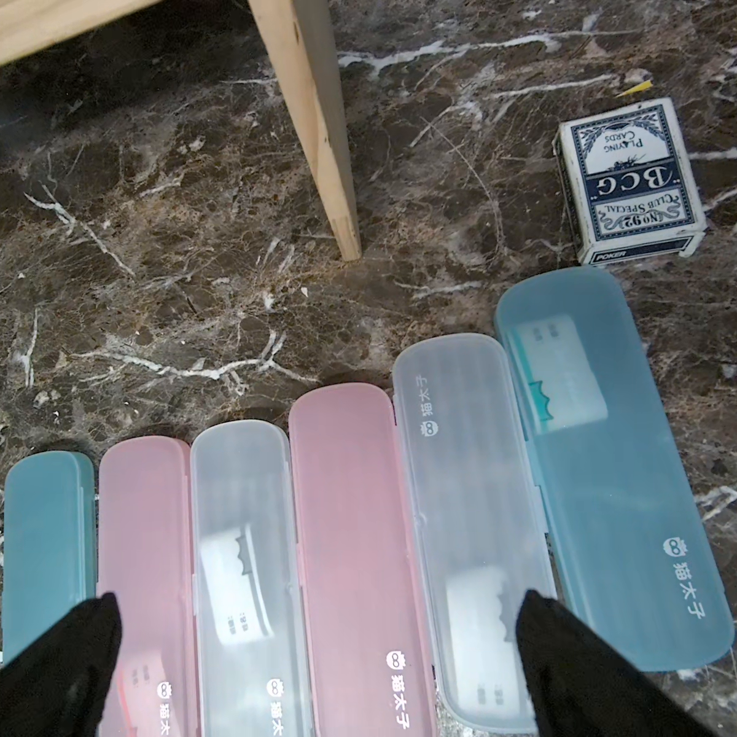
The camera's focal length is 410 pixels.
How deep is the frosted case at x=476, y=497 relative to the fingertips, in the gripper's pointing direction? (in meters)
0.140 m
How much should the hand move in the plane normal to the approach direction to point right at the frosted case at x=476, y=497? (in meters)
0.101 m right, 0.090 m down
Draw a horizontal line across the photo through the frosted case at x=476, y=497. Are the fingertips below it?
yes
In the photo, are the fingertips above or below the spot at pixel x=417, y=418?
below
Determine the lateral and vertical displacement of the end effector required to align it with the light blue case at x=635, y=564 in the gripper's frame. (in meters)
0.179 m right, 0.101 m down
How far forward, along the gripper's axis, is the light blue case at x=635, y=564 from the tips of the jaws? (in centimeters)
10.2 cm
